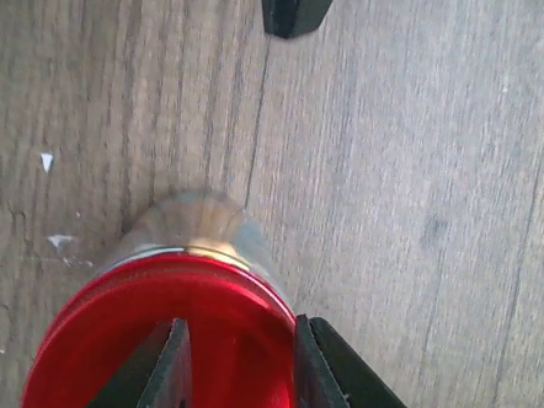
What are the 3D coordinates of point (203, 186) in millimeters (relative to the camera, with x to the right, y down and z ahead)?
(-32, -8, 220)

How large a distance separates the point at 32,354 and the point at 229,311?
17.1 cm

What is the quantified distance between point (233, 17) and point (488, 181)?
0.14 m

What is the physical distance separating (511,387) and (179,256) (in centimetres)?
21.9

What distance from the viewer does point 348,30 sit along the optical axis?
21.6cm

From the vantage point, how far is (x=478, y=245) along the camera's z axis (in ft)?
0.79

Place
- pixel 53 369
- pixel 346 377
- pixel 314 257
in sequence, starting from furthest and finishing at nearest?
pixel 314 257, pixel 53 369, pixel 346 377

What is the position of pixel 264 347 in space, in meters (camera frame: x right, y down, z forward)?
(-0.002, 0.029, 0.101)

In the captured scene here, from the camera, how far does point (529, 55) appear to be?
0.23m

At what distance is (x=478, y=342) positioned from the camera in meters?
0.25

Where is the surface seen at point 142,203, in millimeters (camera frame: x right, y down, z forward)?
(-60, 0, 219)

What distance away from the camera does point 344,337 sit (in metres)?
0.24

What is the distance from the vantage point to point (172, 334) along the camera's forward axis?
8.7 cm

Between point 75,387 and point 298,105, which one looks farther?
point 298,105

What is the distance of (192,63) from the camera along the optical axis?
8.29 inches

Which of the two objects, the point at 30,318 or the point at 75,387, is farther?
the point at 30,318

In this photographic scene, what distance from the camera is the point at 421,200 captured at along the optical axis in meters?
0.23

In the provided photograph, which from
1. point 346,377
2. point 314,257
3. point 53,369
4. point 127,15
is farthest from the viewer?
point 314,257

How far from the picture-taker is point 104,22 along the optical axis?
0.20 m

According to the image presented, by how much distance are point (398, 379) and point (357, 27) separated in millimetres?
171

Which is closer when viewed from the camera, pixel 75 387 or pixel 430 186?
pixel 75 387

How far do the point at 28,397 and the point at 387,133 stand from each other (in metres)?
0.18

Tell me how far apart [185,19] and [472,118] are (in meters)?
0.14
